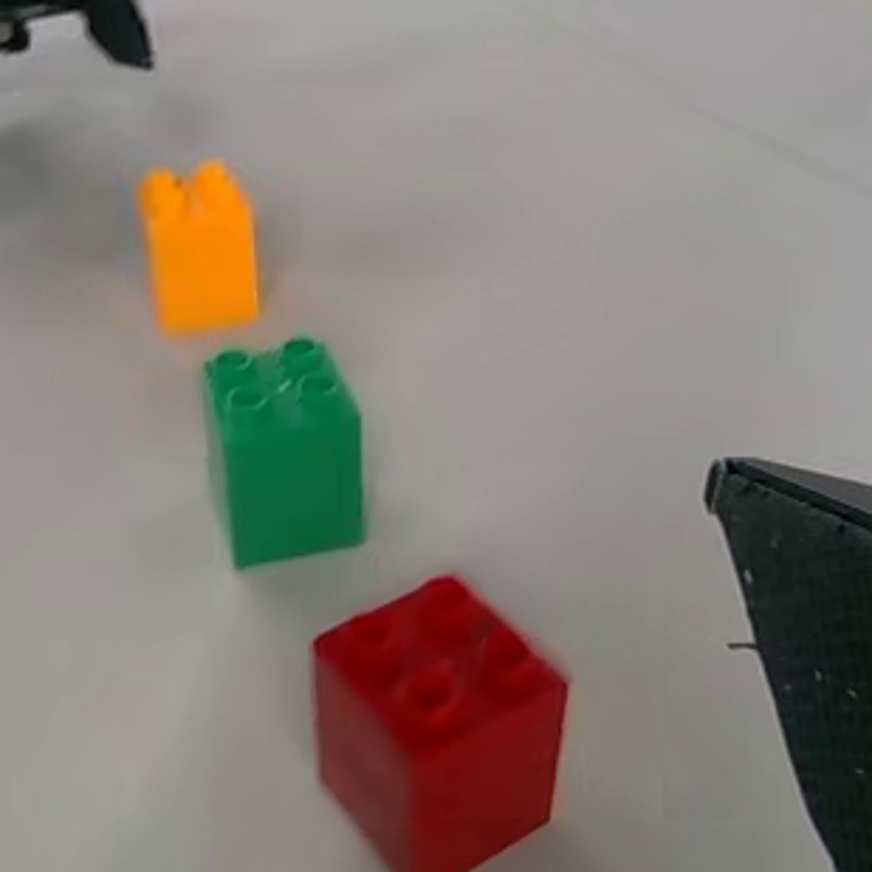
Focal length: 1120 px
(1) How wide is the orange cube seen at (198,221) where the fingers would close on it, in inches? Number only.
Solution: 1.2
